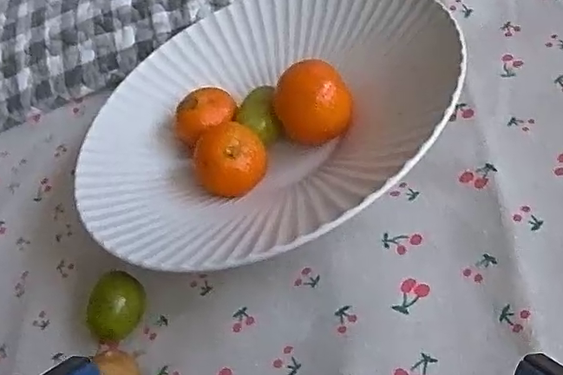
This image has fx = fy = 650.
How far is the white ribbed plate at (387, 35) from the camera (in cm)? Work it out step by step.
Real size ~ 21.0 cm
Edges: (85, 223), (453, 21)
Size in pixels = sqrt((453 - 85)**2 + (223 - 21)**2) = 420 px
Distance = focal length * real size / size in pixels = 650 * 21.0 / 420 = 32.5 cm
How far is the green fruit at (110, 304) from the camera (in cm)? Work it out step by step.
Real size ~ 2.7 cm
Edges: (90, 292), (138, 322)
Size in pixels = sqrt((138 - 90)**2 + (322 - 292)**2) = 57 px
Distance = focal length * real size / size in pixels = 650 * 2.7 / 57 = 30.8 cm
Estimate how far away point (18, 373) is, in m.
0.314
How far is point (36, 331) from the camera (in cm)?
32.8
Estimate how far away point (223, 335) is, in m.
0.287
